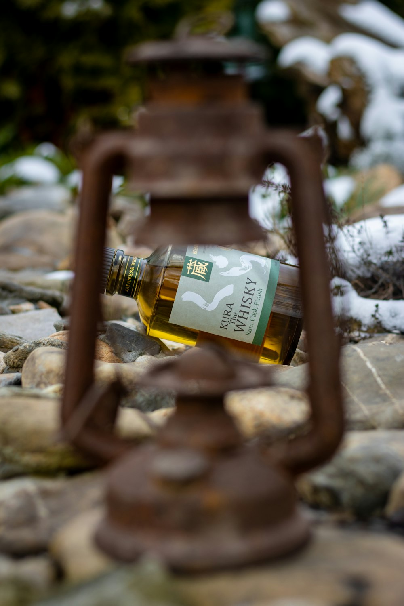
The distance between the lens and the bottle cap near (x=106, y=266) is 89 cm.
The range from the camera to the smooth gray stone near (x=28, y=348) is 95 cm.
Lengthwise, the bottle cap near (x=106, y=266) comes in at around 4 cm.
